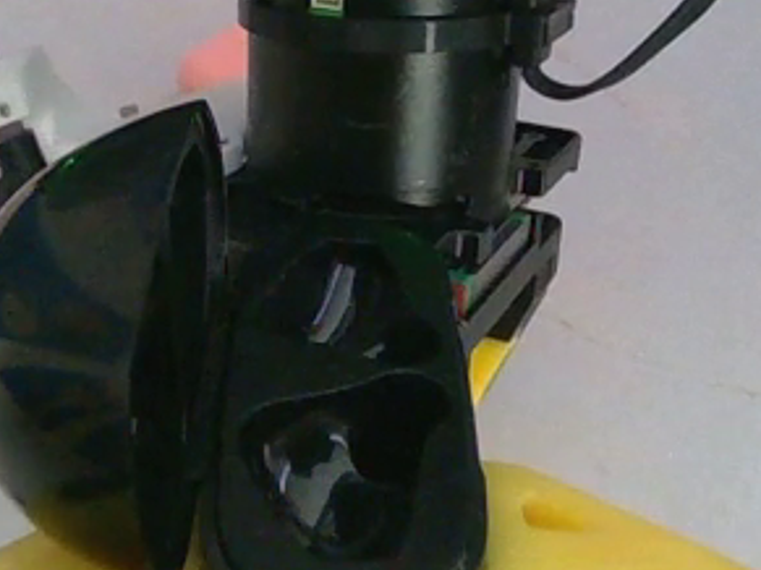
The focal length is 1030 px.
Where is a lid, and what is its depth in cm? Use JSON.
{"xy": [84, 330], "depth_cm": 6.5}
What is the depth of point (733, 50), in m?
0.459
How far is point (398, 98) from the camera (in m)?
0.188
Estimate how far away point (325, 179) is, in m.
0.195
